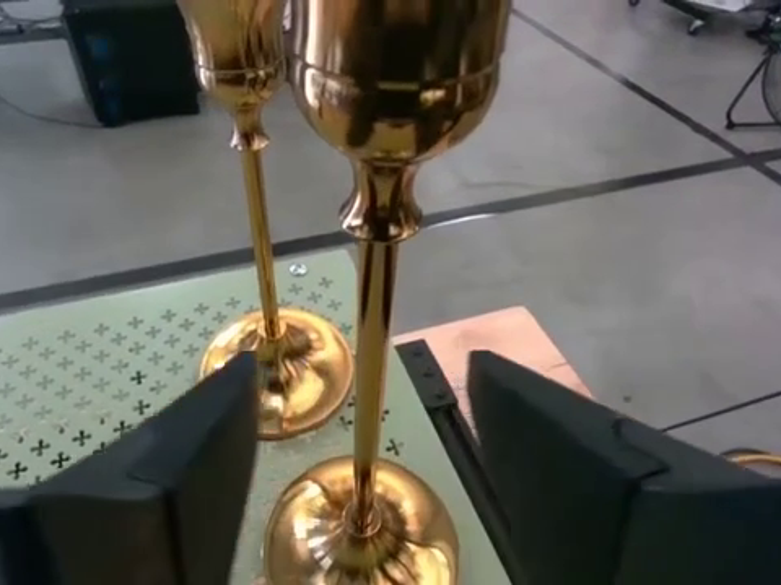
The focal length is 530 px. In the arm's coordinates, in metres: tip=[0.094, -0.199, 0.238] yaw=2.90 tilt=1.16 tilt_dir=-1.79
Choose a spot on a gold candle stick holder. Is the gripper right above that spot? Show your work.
Gold candle stick holder: at (298, 343)
Going straight down, the gripper lands at: (370, 536)
Error right in the picture ≈ -0.028 m
Error up in the picture ≈ 0.083 m
Picture right, in the arm's axes = (cos(yaw), sin(yaw)) = (cos(2.90), sin(2.90)) = (-0.971, 0.239)
Picture up, in the arm's axes = (-sin(yaw), cos(yaw)) = (-0.239, -0.971)
Move = error right × picture right + error up × picture up = -0.028 × (-0.971, 0.239) + 0.083 × (-0.239, -0.971) = (0.007, -0.087) m
New position = tip + move = (0.094, -0.199) + (0.007, -0.087) = (0.101, -0.286) m
Distance to move = √(0.007² + (-0.087)²) = 0.087 m
Lined up (within 0.02 m)? 0.087 ≥ 0.02, so no
